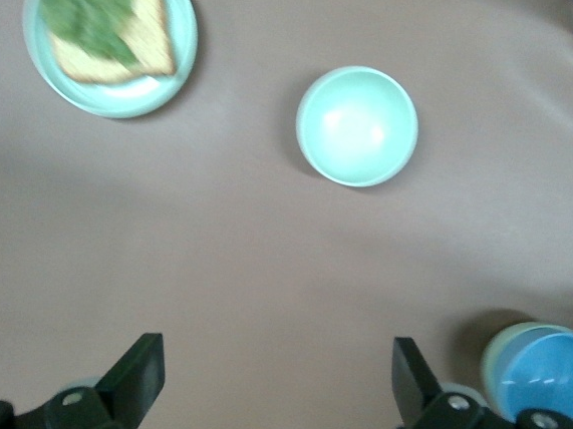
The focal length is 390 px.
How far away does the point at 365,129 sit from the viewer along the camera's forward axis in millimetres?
488

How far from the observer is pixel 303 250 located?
20.28 inches

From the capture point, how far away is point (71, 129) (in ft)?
1.664

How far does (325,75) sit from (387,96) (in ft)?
0.283

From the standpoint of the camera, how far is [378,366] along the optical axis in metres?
0.529

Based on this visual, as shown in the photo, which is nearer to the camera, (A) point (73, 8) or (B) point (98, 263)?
(A) point (73, 8)

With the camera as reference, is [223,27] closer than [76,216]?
Yes

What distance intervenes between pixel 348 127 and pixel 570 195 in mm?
310

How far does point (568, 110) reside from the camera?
0.484 m

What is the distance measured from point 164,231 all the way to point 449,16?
458 millimetres

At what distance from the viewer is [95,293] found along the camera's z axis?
0.530 metres

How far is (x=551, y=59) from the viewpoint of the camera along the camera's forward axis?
0.477 metres

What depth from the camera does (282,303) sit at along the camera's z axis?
0.523m

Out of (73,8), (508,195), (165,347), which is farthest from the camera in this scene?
(165,347)

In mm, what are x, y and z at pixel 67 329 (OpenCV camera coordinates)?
(-295, 155, 536)

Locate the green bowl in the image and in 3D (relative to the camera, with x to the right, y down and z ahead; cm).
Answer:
(497, 363), at (25.6, 18.1, 46.0)

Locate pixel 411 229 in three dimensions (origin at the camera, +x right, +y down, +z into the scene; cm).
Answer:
(16.6, 1.9, 50.8)

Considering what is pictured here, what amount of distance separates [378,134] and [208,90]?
22.3 centimetres
